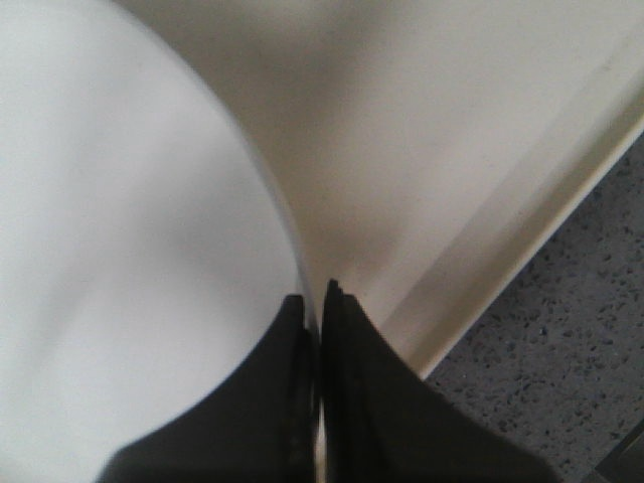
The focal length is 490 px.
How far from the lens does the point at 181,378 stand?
0.17 metres

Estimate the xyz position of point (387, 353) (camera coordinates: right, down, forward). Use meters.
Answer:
(0.012, 0.025, 0.091)

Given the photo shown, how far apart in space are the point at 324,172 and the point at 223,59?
0.05 meters

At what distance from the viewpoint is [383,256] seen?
6.39 inches

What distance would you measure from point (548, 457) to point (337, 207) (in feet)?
0.36

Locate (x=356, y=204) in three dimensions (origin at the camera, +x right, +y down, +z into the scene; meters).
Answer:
(0.011, -0.005, 0.160)

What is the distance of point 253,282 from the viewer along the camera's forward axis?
0.16 m

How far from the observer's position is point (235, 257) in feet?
0.52

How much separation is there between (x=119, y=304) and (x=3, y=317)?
0.145ft

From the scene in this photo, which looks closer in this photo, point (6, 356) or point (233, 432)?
point (233, 432)

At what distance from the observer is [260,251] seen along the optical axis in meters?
0.16

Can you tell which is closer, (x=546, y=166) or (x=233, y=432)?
(x=233, y=432)

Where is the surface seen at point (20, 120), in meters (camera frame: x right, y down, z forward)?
(-0.097, -0.032, 0.160)

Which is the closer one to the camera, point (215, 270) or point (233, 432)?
point (233, 432)

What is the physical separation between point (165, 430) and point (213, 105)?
110mm

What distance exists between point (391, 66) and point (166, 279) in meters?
0.10

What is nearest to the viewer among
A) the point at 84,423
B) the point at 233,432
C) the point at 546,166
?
the point at 233,432

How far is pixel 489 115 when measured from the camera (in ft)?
0.50

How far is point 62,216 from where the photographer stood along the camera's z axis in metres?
0.17

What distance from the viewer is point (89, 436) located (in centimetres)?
17.5

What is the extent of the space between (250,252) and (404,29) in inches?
3.27

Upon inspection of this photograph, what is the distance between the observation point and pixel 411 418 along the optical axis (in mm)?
69

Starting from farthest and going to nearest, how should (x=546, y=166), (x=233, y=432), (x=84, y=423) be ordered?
(x=84, y=423) > (x=546, y=166) > (x=233, y=432)
